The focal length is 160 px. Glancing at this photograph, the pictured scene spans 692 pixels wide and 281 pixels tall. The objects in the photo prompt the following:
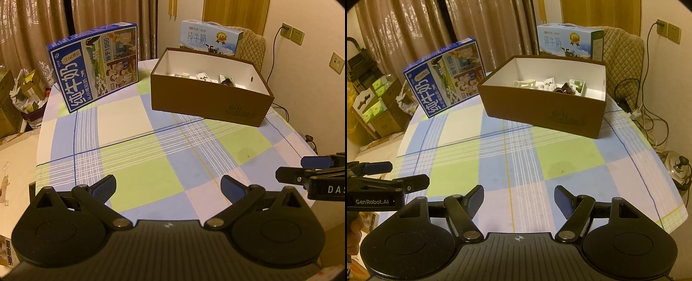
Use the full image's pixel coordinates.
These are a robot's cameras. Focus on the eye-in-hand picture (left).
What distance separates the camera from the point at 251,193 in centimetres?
8.0

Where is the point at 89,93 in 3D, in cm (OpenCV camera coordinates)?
(-25.7, -14.2, 46.1)

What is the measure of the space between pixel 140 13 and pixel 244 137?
1.41 meters

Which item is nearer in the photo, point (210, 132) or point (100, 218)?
point (100, 218)

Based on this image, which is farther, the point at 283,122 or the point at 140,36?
the point at 140,36

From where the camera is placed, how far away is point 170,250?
0.148ft

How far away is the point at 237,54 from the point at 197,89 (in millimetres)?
441

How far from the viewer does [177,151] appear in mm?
385

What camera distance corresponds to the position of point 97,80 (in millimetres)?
453

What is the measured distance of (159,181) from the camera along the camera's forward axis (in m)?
0.33

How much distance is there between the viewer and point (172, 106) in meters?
0.46

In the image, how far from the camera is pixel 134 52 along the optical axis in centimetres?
48.1

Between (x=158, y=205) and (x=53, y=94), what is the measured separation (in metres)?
0.60

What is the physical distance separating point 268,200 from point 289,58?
107.4 cm

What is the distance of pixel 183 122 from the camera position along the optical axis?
45.1cm

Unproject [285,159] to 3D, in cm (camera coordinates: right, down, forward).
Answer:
(33.1, 6.3, 36.7)
